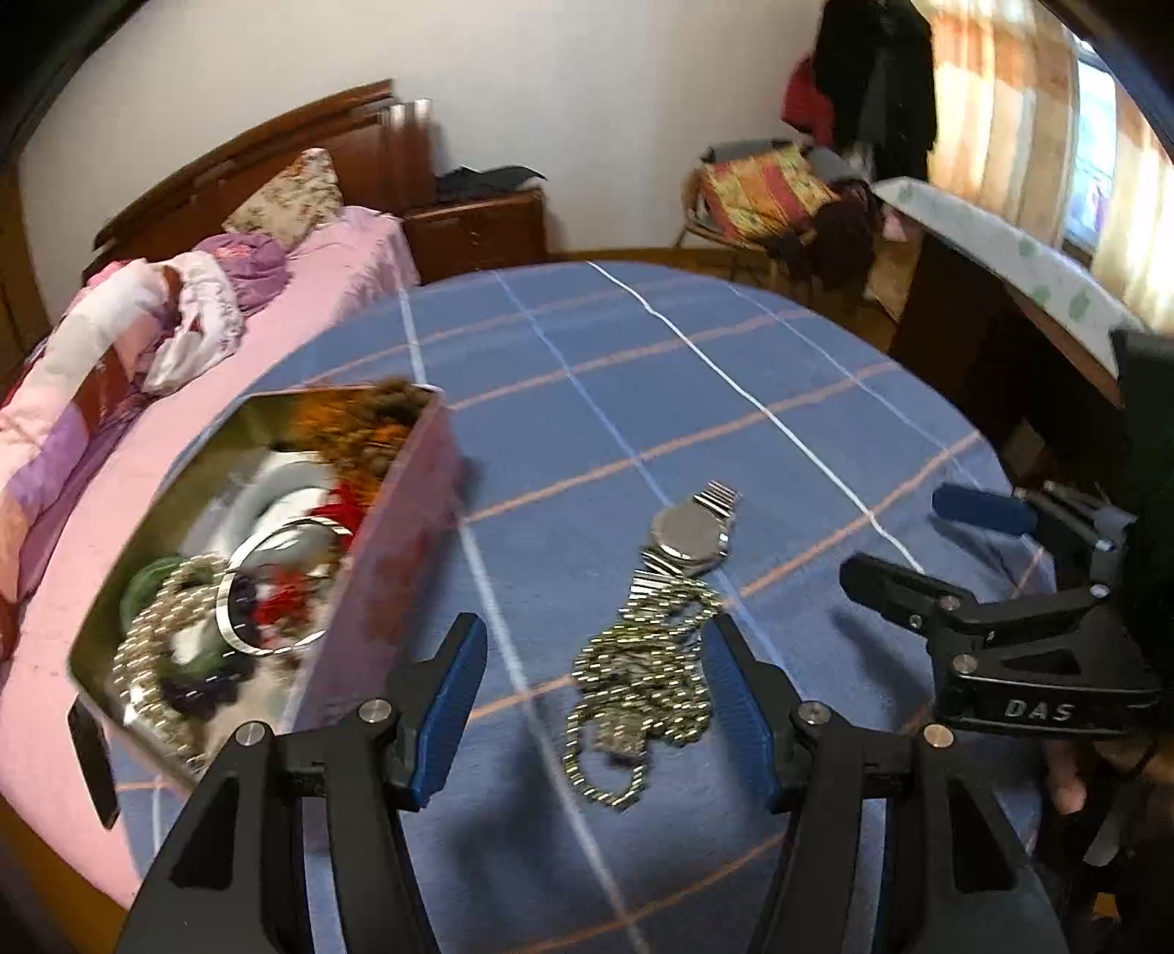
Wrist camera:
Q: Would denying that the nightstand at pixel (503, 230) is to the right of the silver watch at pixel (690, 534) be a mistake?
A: No
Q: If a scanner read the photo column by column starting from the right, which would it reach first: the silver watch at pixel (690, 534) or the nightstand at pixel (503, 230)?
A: The silver watch
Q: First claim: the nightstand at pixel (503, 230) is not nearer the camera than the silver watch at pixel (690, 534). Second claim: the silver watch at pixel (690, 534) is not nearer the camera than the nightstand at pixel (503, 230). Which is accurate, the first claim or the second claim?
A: The first claim
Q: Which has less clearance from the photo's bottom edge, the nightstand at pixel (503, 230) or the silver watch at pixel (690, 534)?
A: The silver watch
